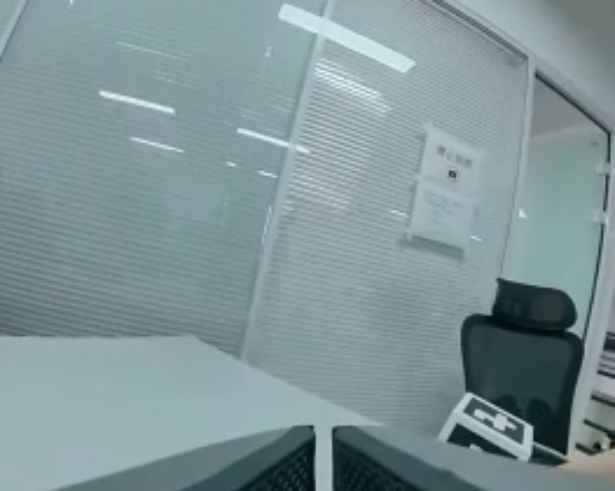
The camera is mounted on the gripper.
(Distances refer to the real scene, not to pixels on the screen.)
The direct distance between the spot at pixel (613, 59) and the spot at pixel (447, 12) works out to 1.56m.
The depth at the spot at pixel (389, 127) is 1.29m.
The z-distance from the camera to the spot at pixel (45, 87) is 0.93m.
